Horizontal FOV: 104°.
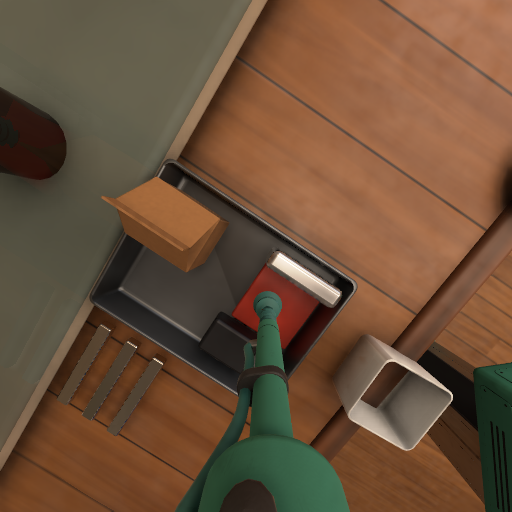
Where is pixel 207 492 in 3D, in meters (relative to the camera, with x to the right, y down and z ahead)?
(-0.013, 0.065, 0.054)

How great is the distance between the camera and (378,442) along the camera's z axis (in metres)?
1.34

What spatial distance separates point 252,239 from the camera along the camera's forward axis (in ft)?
0.87

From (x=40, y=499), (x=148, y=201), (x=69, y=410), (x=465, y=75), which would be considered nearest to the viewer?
(x=148, y=201)

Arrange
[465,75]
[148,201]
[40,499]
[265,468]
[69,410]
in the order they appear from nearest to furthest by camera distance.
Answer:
[265,468] < [148,201] < [465,75] < [69,410] < [40,499]

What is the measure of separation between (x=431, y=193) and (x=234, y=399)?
40.0 cm

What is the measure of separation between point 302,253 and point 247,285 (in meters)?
0.09

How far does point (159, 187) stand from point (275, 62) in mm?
215

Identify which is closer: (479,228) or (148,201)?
(148,201)

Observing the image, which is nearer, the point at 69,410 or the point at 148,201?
the point at 148,201

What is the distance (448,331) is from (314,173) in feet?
5.26

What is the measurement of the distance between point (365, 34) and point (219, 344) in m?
0.42

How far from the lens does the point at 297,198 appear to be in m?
0.26

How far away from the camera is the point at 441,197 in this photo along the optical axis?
0.25 meters

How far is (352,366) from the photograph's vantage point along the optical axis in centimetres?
26.0

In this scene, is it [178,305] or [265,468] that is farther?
[178,305]

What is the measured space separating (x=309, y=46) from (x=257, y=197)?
19.0cm

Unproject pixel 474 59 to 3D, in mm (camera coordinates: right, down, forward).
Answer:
(260, -234, 233)

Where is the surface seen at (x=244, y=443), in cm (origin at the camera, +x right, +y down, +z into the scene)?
(-0.3, 5.6, 5.9)

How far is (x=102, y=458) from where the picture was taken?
324 mm

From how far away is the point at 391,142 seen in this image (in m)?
0.25

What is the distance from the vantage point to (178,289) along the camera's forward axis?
27.8 centimetres

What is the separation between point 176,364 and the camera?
0.977 ft
